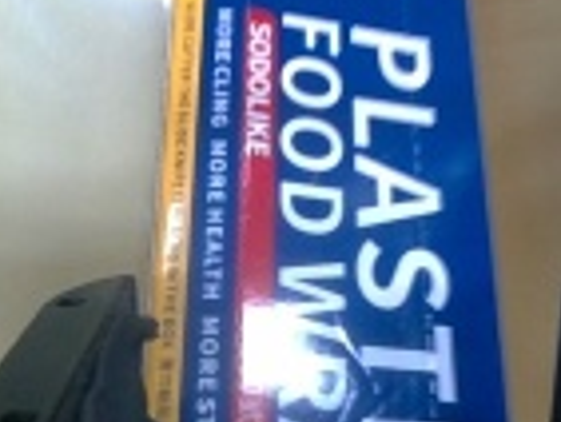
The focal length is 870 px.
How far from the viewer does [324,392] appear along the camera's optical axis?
12.0cm

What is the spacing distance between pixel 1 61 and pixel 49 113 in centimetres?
1.9

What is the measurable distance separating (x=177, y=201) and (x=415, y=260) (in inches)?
1.46

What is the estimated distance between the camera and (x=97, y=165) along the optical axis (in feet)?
0.82

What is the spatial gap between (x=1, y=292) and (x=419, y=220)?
0.15 meters

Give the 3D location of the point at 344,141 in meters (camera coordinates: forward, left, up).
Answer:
(0.139, -0.010, 0.011)

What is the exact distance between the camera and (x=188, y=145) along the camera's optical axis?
133 mm

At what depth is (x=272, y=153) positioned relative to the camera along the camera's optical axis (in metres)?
0.14

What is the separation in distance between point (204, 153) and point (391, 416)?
0.158 feet

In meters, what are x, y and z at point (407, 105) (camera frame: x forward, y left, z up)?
(0.145, -0.021, 0.017)

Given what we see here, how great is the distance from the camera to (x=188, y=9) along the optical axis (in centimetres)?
14.5

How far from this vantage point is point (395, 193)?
5.38 inches

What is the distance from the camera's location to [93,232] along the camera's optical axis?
25.3cm

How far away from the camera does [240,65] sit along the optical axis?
0.464 ft

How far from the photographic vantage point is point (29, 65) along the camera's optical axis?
0.24 meters

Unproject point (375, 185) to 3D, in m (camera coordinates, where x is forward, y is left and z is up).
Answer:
(0.136, -0.015, 0.004)

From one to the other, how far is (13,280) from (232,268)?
0.472ft
